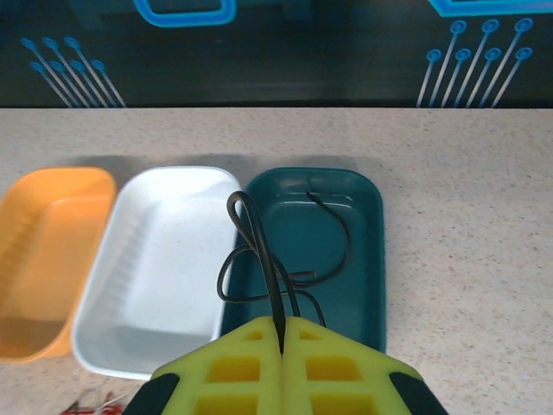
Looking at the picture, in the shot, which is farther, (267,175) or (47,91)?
(47,91)

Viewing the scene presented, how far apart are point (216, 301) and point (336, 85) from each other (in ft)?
1.174

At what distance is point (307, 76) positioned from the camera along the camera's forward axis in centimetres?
50.5

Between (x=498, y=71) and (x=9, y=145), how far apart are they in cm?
78.9

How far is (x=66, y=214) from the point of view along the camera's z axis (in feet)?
1.631

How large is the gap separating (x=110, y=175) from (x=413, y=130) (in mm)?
434

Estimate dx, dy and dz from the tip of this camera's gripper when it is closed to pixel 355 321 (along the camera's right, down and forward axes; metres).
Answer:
(0.086, 0.089, 0.286)

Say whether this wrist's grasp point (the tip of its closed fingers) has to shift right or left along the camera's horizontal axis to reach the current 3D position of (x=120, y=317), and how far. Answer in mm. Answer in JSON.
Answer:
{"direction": "left", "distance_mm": 192}

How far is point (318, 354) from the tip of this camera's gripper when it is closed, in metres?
0.024

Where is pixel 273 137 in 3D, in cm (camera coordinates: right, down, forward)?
(-0.7, -11.5, 52.7)

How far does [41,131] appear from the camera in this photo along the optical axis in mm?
594

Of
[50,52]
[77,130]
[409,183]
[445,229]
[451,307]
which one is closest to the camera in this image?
[451,307]

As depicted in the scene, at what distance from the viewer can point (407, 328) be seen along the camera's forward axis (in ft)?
1.232

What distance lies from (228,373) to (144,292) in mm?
394

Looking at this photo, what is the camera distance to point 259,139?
52.8 cm

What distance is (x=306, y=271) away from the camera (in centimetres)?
41.1

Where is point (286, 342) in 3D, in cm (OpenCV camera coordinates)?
(0.2, 2.9, 7.5)

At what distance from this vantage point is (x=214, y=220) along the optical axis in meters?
0.460

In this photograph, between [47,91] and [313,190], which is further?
[47,91]

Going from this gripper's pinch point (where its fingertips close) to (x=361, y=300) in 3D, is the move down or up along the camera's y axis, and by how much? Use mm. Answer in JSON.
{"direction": "down", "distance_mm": 68}

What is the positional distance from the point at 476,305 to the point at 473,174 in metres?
0.180

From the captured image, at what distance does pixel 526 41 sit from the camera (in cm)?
42.1

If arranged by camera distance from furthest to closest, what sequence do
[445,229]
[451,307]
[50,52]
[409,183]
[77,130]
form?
[77,130], [50,52], [409,183], [445,229], [451,307]

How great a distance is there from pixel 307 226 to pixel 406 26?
283 mm

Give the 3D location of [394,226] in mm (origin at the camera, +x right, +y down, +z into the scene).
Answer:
(150, 19, 434)

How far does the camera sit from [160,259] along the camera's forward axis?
1.461 feet

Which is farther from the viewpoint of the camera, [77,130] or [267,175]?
[77,130]
